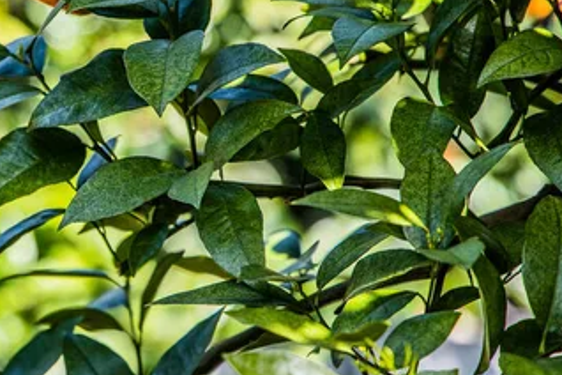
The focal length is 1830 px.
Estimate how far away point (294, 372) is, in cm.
85.9
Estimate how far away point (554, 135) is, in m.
0.942
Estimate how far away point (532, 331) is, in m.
0.929
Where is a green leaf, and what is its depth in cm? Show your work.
Pixel: (308, 329)
Edge pixels: (228, 313), (377, 338)
Span in pixels = √((377 - 228)² + (338 - 313)²) = 151 px
Actual span ≈ 7.1 cm
Depth = focal length · actual span / span in pixels = 1830 · 7.1 / 151 = 86.0 cm
